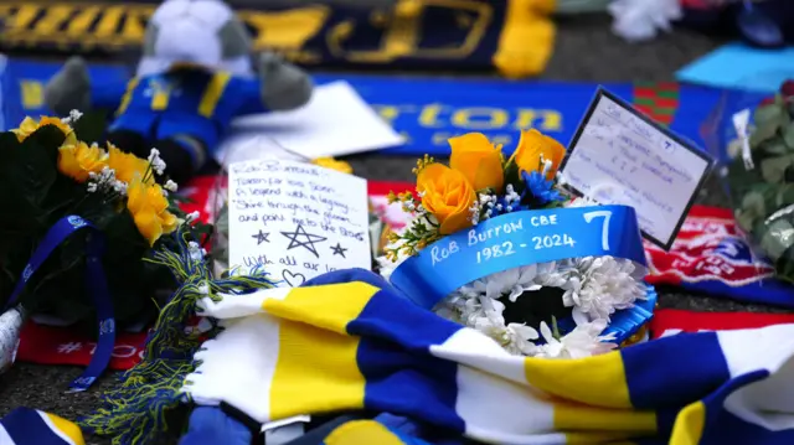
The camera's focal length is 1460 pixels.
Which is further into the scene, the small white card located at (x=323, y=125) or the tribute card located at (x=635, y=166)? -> From the camera's viewpoint, the farther of the small white card located at (x=323, y=125) and the tribute card located at (x=635, y=166) is the small white card.
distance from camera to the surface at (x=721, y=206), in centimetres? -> Measured from the camera, the surface at (x=721, y=206) is 169.4 centimetres away.
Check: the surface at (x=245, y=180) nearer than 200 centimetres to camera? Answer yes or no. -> Yes
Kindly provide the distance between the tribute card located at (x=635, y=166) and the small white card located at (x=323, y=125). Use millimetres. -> The Euclidean distance from the tribute card located at (x=635, y=166) to the small white card located at (x=323, y=125) measures 568 millimetres.
